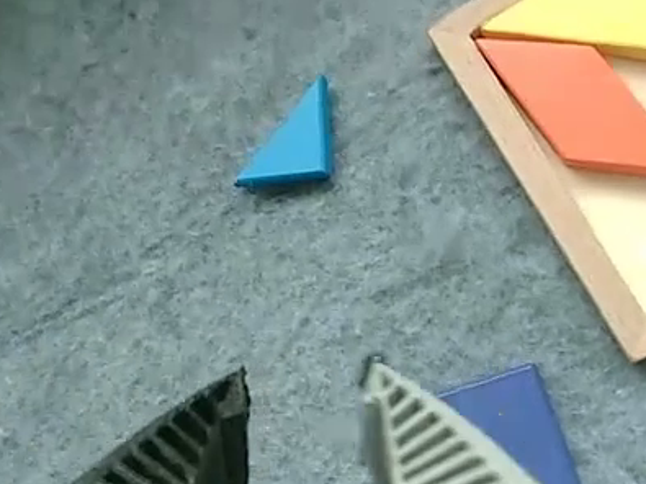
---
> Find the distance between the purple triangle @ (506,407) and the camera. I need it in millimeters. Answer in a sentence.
The camera is separated from the purple triangle @ (506,407) by 212 mm.
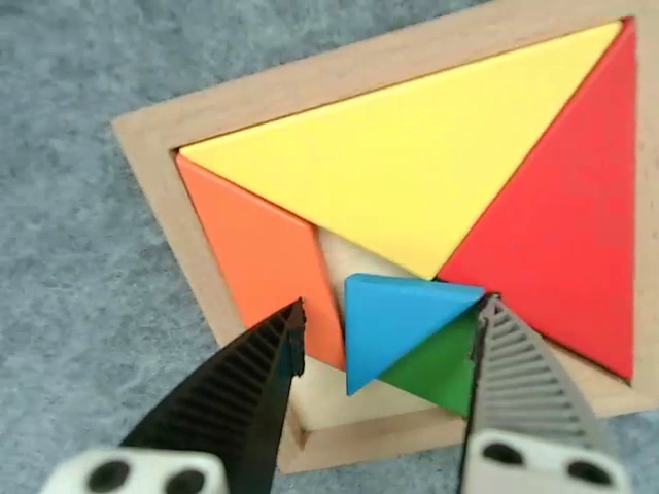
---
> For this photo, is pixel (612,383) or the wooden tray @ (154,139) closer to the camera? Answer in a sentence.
Between pixel (612,383) and the wooden tray @ (154,139), the lens is nearest to the wooden tray @ (154,139).
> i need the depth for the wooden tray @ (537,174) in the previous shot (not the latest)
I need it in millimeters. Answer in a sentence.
The estimated depth of the wooden tray @ (537,174) in the previous shot (not the latest) from the camera is 223 mm.
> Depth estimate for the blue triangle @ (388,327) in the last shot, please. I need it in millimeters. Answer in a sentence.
Seen from the camera, the blue triangle @ (388,327) in the last shot lies at a depth of 117 mm.
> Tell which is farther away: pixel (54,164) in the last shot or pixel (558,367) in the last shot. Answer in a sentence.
Between pixel (54,164) in the last shot and pixel (558,367) in the last shot, the one lying at greater depth is pixel (54,164) in the last shot.
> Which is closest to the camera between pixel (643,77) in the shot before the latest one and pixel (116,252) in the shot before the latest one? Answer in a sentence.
Of pixel (643,77) in the shot before the latest one and pixel (116,252) in the shot before the latest one, the one in front from the camera's view is pixel (643,77) in the shot before the latest one.
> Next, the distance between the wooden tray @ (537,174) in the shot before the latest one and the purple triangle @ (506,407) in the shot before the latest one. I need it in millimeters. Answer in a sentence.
The wooden tray @ (537,174) in the shot before the latest one and the purple triangle @ (506,407) in the shot before the latest one are 69 mm apart.
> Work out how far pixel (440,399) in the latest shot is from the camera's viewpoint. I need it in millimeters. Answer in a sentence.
Pixel (440,399) in the latest shot lies at roughly 134 mm from the camera.
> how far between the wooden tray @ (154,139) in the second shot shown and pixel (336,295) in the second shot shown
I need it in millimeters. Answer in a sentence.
From the wooden tray @ (154,139) in the second shot shown to pixel (336,295) in the second shot shown it is 60 mm.
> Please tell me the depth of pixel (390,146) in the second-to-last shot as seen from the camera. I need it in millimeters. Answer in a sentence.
From where the picture was taken, pixel (390,146) in the second-to-last shot is about 247 mm away.
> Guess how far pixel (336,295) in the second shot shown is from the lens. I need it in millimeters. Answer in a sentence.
From where the picture was taken, pixel (336,295) in the second shot shown is about 128 mm away.
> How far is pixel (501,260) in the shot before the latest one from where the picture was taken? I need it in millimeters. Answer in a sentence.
Relative to the camera, pixel (501,260) in the shot before the latest one sits at a depth of 229 mm.
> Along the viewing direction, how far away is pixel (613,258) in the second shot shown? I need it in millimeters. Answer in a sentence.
Looking through the camera, pixel (613,258) in the second shot shown is about 114 mm away.
